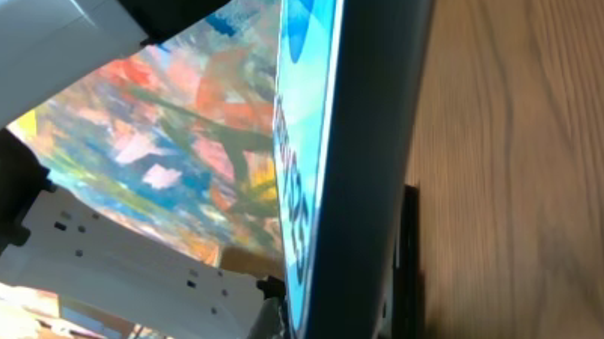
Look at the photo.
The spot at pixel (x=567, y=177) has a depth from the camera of 360mm.
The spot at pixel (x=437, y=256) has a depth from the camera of 486mm.
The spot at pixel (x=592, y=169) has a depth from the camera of 340mm.
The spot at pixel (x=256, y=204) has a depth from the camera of 1424mm.
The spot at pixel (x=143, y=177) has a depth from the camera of 1382mm.
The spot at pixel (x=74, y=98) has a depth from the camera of 1133mm.
